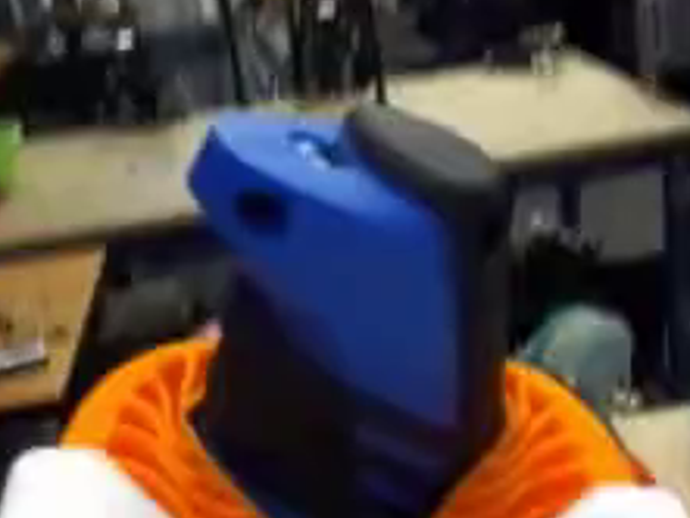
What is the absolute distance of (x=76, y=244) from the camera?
1.942 m

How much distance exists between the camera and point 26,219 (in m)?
2.041

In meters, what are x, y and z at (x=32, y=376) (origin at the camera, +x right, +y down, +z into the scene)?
(-0.386, 0.145, 1.403)

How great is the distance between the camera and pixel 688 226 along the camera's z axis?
2.182 metres

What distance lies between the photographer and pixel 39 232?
1963 millimetres

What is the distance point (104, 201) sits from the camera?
209.6cm

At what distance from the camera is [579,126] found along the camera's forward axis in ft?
7.272

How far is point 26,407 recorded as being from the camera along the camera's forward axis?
1.335 metres

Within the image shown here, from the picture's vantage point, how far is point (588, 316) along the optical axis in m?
1.225

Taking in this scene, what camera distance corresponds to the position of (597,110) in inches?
90.92
